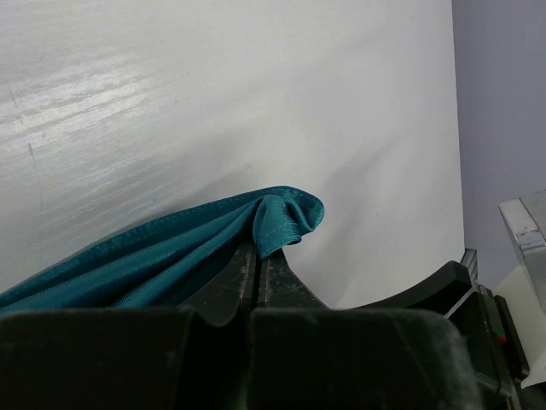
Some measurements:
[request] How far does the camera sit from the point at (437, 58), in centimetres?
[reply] Roughly 42.4 cm.
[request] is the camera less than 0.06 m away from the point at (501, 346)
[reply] no
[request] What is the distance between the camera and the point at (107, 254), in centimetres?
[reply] Roughly 13.8 cm from the viewpoint.
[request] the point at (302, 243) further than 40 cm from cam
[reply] no
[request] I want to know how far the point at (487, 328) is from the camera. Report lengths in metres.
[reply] Close to 0.155 m.
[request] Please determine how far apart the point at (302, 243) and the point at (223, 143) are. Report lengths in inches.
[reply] roughly 3.9 in
